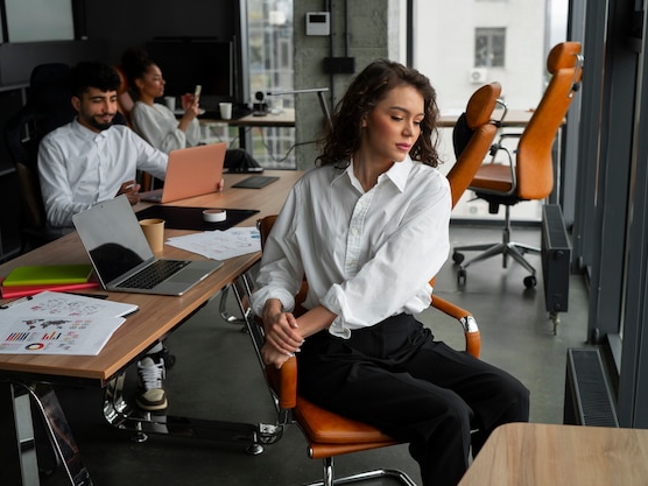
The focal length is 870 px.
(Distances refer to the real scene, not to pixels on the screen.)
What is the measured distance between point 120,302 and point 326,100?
330 cm

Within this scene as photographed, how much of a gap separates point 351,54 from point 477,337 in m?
3.21

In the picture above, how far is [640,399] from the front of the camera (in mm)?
2393

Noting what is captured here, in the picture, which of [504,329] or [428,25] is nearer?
[504,329]

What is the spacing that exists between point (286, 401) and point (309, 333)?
19 centimetres

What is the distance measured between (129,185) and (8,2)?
3.31 m

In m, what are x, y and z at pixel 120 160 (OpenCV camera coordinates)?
(-0.87, -0.36, 3.74)

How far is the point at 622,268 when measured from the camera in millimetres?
3689

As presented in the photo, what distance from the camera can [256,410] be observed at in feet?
10.6

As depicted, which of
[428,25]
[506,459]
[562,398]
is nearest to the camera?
[506,459]

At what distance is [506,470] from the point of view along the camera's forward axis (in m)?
1.33

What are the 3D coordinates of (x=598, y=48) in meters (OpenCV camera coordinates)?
(1.43, -1.02, 4.54)

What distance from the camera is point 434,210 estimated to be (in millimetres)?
2285

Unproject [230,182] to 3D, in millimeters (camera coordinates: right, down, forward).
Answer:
(-412, -266, 3820)

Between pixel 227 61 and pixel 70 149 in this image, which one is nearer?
pixel 70 149

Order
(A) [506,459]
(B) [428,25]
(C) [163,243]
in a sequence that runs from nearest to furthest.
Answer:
(A) [506,459] < (C) [163,243] < (B) [428,25]

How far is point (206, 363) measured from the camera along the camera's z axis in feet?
12.1

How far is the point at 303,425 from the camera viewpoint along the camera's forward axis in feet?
7.03

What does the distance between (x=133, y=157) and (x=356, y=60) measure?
192 centimetres

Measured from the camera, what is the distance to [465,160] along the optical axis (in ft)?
11.8

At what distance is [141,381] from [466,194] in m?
3.81

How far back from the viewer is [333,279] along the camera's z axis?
2.34m

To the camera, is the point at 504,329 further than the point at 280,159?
No
